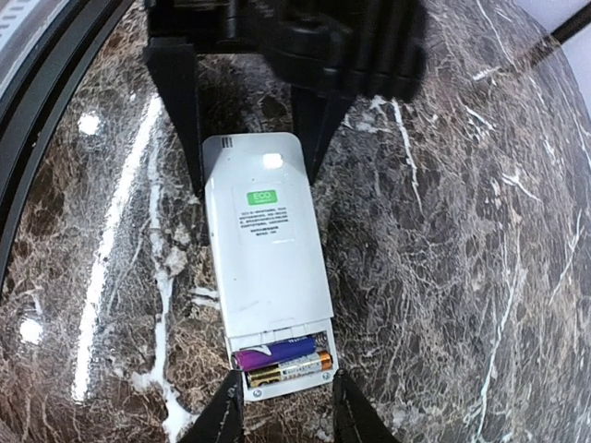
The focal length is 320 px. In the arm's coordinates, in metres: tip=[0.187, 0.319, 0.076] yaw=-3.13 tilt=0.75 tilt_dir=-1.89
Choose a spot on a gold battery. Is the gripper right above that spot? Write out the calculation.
Gold battery: pixel (319, 362)
Where the gripper would land: (259, 359)
Error right in the image ≈ 0.031 m
Error up in the image ≈ -0.004 m
Image right, in the arm's axes = (cos(yaw), sin(yaw)) = (cos(-3.13), sin(-3.13)) = (-1.000, -0.012)
Image up, in the arm's axes = (-sin(yaw), cos(yaw)) = (0.012, -1.000)
Move = error right · image right + error up · image up = 0.031 · (-1.000, -0.012) + (-0.004) · (0.012, -1.000) = (-0.031, 0.004) m
New position = tip + move = (0.187, 0.319) + (-0.031, 0.004) = (0.156, 0.323) m
Distance to move = √((-0.031)² + 0.004²) = 0.031 m
Lined up (within 0.02 m)? 0.031 ≥ 0.02, so no
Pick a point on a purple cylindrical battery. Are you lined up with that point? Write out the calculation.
Purple cylindrical battery: pixel (251, 359)
Where the gripper would land: (259, 359)
Error right in the image ≈ -0.004 m
Error up in the image ≈ 0.000 m
Image right, in the arm's axes = (cos(yaw), sin(yaw)) = (cos(-3.13), sin(-3.13)) = (-1.000, -0.012)
Image up, in the arm's axes = (-sin(yaw), cos(yaw)) = (0.012, -1.000)
Move = error right · image right + error up · image up = -0.004 · (-1.000, -0.012) + 0.000 · (0.012, -1.000) = (0.004, 0.000) m
New position = tip + move = (0.187, 0.319) + (0.004, 0.000) = (0.191, 0.319) m
Distance to move = √(0.004² + 0.000²) = 0.004 m
Lined up (within 0.02 m)? 0.004 < 0.02, so yes
